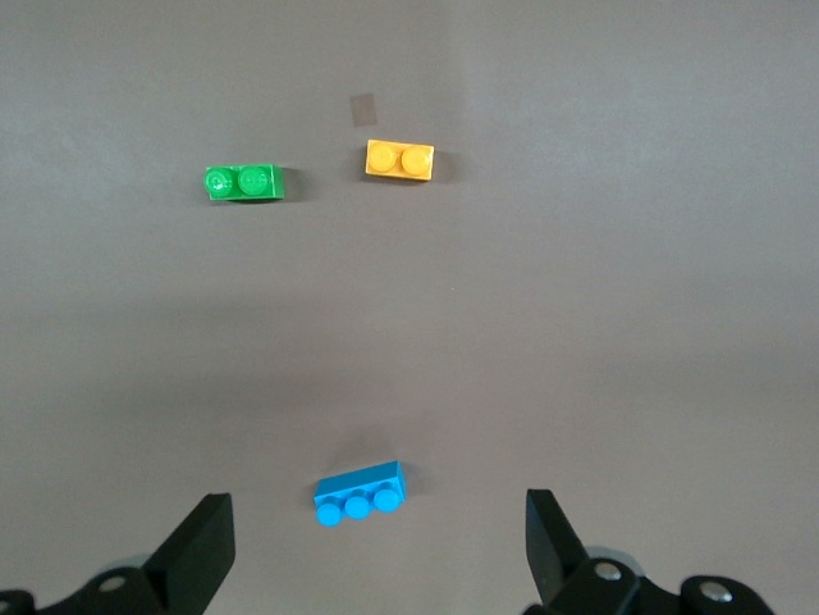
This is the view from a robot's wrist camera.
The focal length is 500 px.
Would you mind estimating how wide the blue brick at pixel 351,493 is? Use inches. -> 2.1in
